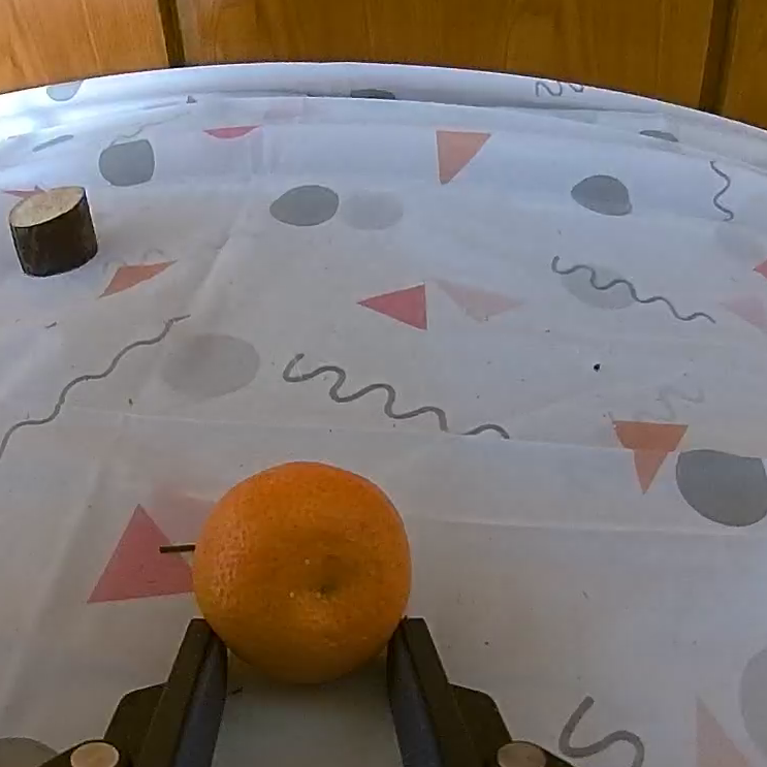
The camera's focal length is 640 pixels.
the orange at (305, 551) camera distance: 106 millimeters
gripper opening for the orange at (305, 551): 39 millimeters
